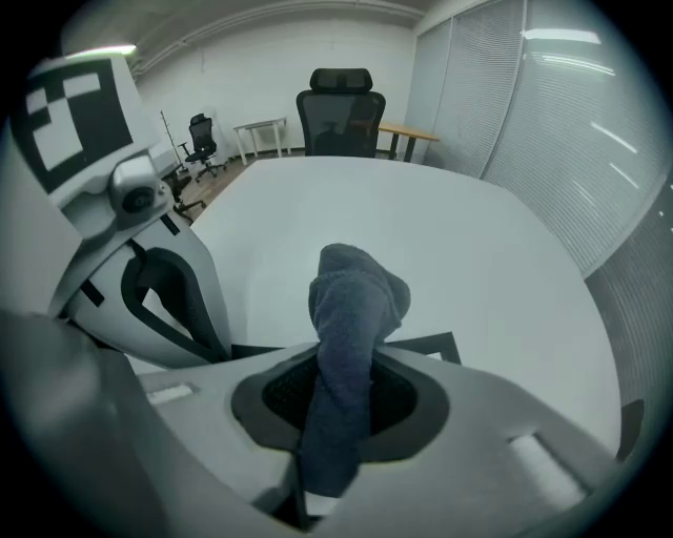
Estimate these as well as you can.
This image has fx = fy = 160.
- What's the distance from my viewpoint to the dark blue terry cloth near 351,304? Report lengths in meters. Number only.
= 0.091
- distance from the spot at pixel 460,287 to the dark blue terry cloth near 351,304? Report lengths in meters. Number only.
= 0.146
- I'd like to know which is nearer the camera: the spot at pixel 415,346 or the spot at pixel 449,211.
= spot at pixel 415,346
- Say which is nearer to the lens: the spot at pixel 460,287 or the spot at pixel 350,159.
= spot at pixel 460,287
